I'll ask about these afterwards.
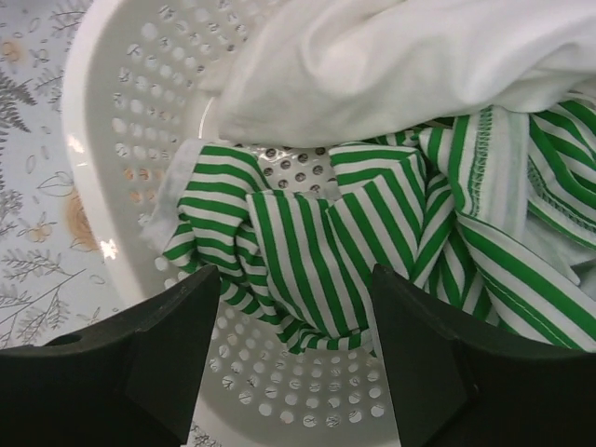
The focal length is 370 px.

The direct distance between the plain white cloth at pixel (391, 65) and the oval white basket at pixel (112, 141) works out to 12.8 centimeters.
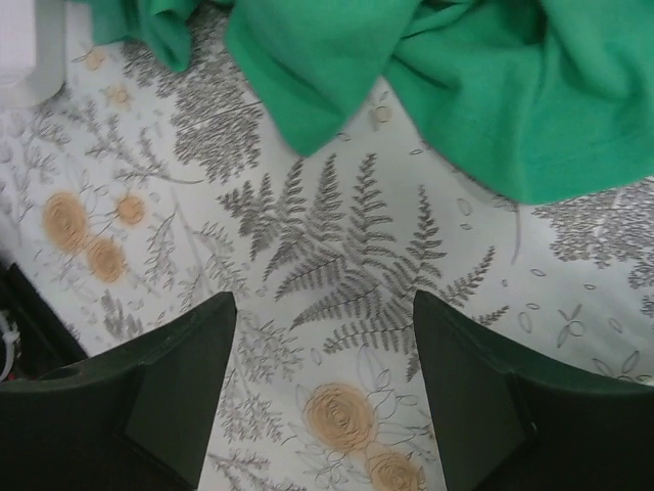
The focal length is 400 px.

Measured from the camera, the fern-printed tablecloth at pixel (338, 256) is 20.7 centimeters away.
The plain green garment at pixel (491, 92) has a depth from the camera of 15.9 centimeters.
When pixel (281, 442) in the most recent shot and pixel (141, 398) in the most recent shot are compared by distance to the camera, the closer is pixel (141, 398) in the most recent shot.
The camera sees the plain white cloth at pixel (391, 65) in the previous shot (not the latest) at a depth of 15.5 centimeters.
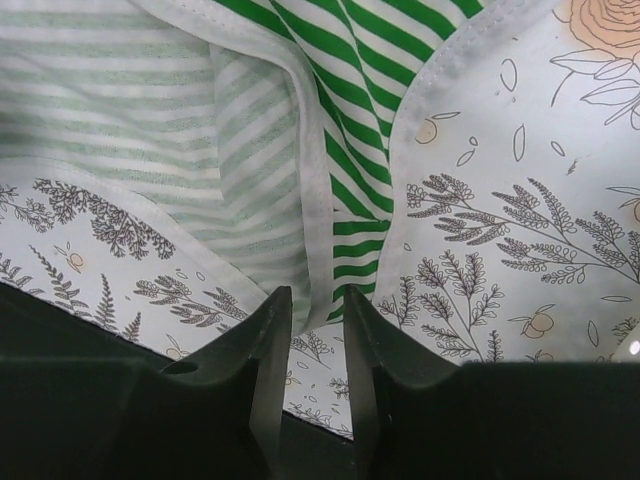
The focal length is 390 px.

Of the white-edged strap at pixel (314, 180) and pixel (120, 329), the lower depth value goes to the white-edged strap at pixel (314, 180).
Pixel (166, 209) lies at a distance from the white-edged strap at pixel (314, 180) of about 8.1 centimeters.
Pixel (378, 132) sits 13.0 centimeters from the camera.
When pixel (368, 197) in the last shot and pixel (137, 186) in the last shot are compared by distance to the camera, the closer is pixel (368, 197) in the last shot.
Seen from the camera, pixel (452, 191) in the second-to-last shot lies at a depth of 18.6 centimeters.
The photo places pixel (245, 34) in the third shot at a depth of 12.1 centimeters.
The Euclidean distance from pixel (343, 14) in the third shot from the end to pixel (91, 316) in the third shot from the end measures 25.0 centimeters.
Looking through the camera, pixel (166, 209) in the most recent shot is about 18.1 centimeters away.
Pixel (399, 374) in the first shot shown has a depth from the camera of 11.1 centimeters.
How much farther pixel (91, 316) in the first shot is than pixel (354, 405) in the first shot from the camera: 7.1 centimeters.
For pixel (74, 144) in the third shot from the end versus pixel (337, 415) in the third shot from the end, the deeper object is pixel (337, 415) in the third shot from the end.
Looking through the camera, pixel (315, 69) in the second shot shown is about 17.0 centimeters away.
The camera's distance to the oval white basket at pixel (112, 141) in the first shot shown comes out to 16.5 centimeters.
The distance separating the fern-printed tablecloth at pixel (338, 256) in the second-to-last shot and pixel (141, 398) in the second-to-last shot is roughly 13.9 centimeters.
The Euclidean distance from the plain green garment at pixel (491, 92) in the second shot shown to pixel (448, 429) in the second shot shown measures 12.6 centimeters.
